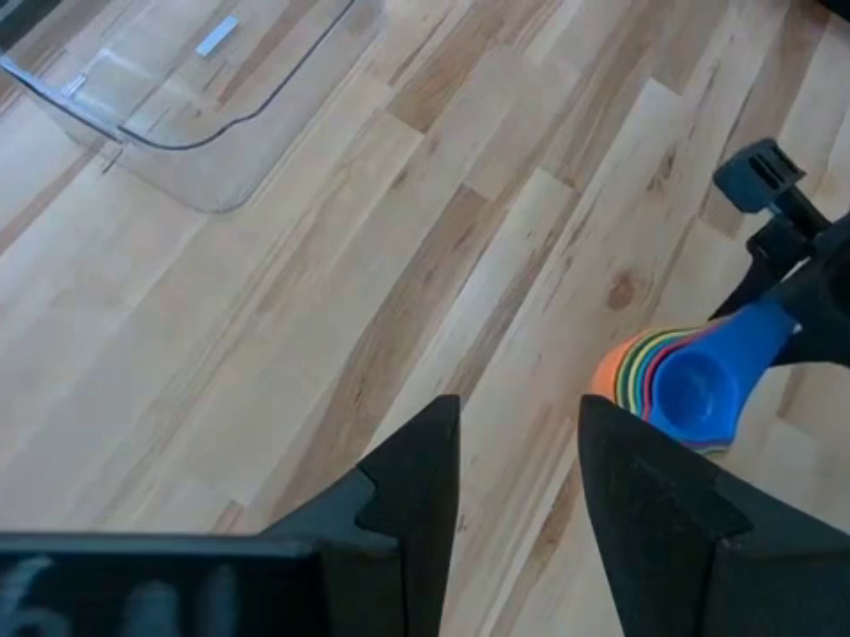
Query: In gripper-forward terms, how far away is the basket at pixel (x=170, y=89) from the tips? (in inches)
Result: 14.0 inches or so.
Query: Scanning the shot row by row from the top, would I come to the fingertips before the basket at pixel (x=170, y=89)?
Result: No.
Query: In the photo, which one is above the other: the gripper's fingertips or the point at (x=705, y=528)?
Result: In the photo, the gripper's fingertips are above the point at (x=705, y=528).
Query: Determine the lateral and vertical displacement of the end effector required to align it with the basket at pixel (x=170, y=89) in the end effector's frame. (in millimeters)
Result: Move 236 millimeters left and 75 millimeters up.
